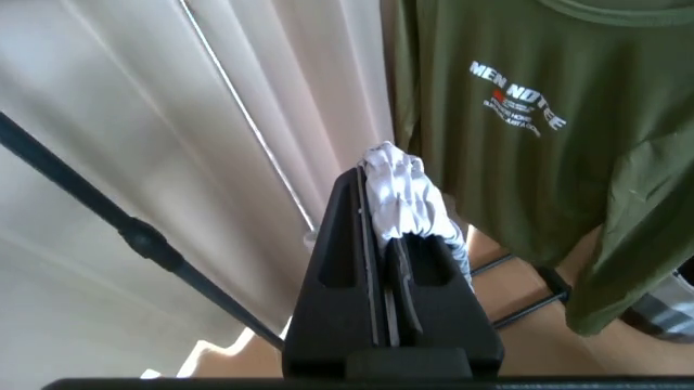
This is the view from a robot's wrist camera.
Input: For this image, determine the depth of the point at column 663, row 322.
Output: Roughly 81.3 centimeters.
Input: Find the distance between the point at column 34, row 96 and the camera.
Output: Roughly 50.7 centimeters.
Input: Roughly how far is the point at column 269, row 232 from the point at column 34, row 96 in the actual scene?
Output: Roughly 48.4 centimeters.
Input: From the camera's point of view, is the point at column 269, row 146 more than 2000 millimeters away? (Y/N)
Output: N.
